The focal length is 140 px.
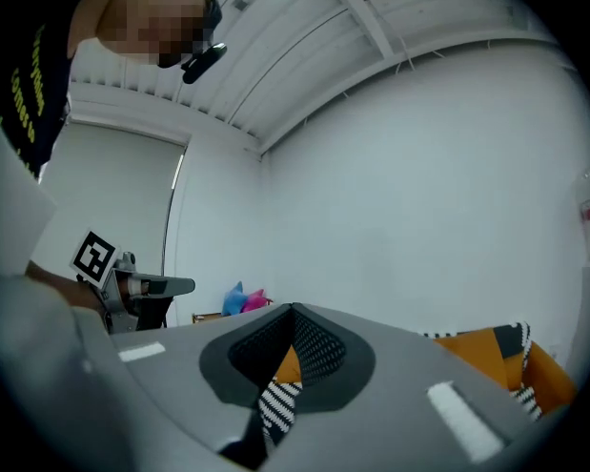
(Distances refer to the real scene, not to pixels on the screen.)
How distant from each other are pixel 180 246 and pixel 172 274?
0.259 metres

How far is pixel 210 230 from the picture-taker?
1323 mm

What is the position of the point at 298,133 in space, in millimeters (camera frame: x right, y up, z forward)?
(44, 1224, 1515)

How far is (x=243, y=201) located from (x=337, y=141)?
3.914 ft

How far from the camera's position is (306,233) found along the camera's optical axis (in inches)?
50.63

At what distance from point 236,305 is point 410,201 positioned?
1506 millimetres

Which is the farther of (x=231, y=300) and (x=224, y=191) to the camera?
(x=224, y=191)

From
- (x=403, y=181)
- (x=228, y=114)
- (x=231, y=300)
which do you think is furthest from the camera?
(x=228, y=114)

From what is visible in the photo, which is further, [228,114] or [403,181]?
[228,114]

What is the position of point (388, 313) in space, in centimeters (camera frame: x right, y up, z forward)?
(58.1, -48.3, 74.5)

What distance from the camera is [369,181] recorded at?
3.053 feet

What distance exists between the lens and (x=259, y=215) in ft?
5.722

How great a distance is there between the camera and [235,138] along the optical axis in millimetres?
1574

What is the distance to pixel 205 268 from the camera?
123.6 centimetres

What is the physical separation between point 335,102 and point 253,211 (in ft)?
5.102

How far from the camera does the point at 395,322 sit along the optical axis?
0.704 m

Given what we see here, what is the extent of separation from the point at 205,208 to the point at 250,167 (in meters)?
0.824

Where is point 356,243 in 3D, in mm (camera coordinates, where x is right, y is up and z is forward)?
(428, -54, 965)

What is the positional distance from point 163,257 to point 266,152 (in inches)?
72.50

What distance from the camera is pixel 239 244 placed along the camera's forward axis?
151.7 cm

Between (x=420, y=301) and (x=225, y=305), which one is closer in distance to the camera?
(x=420, y=301)

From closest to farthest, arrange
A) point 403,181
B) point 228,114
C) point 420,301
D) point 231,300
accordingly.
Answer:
point 420,301 → point 403,181 → point 231,300 → point 228,114

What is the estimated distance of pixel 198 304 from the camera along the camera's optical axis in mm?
1128
